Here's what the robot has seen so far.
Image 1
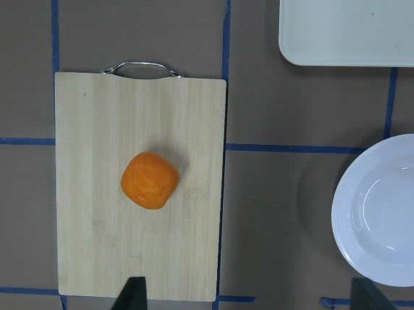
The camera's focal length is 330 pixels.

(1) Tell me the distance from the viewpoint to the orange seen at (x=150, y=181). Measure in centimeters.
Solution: 42.7
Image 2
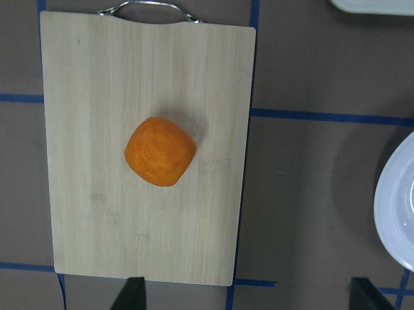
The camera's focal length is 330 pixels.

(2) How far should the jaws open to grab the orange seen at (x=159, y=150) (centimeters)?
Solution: 6.3
